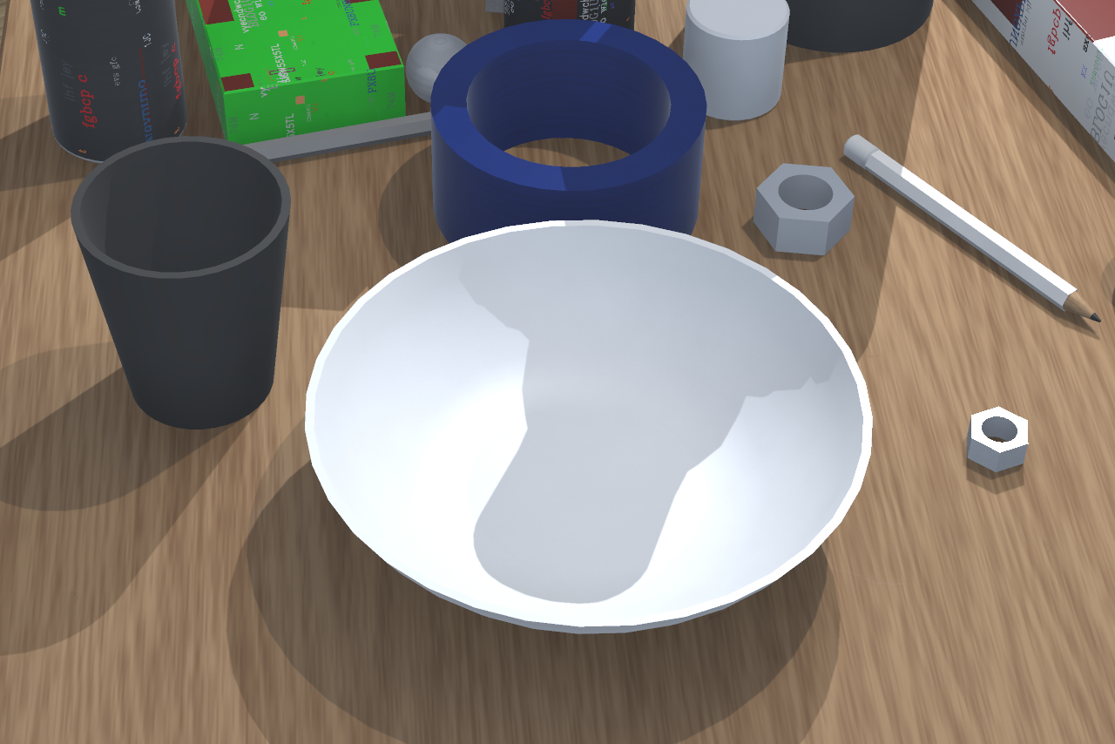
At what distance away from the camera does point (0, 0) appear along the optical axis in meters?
2.258

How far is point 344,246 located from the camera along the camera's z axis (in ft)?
2.893

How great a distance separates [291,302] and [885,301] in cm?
21.9

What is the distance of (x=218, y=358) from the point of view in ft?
2.574

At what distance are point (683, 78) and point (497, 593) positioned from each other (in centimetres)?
23.3

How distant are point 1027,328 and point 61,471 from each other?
350 mm

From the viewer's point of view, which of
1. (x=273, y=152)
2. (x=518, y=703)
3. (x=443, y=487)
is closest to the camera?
(x=518, y=703)

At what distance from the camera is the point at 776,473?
78.5cm

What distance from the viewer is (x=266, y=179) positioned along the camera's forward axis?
31.13 inches

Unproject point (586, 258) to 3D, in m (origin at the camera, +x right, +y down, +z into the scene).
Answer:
(0.010, -0.040, 0.829)

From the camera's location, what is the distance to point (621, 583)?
2.497ft

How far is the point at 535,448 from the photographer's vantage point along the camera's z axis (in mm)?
804

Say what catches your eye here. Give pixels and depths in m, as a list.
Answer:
- cylinder [737, 54]: 0.916 m

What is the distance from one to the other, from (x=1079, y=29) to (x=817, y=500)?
27.2 centimetres

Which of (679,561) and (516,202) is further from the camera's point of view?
(516,202)

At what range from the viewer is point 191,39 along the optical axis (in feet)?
3.187

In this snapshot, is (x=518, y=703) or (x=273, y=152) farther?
(x=273, y=152)

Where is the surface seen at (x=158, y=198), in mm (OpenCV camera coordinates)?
(-138, -60, 807)
